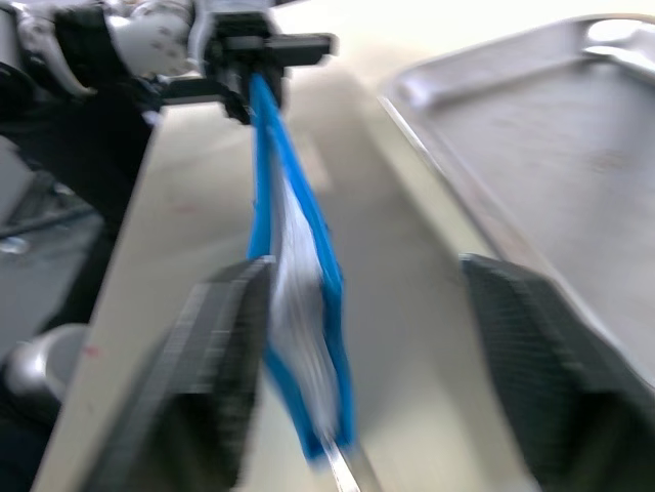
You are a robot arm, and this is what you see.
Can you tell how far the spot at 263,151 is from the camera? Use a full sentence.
The range from the camera to the spot at 263,151 is 18.2 cm.
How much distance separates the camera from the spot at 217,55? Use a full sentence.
The range from the camera to the spot at 217,55 is 24.5 cm.
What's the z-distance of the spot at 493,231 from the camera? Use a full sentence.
The camera is separated from the spot at 493,231 by 20.4 cm.
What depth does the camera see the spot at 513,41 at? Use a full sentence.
The spot at 513,41 lies at roughly 31.2 cm from the camera.
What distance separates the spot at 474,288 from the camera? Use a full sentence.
The picture puts the spot at 474,288 at a depth of 9.7 cm.
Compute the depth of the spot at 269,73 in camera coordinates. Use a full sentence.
The z-distance from the camera to the spot at 269,73 is 25.0 cm.
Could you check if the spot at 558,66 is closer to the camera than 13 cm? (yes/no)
no
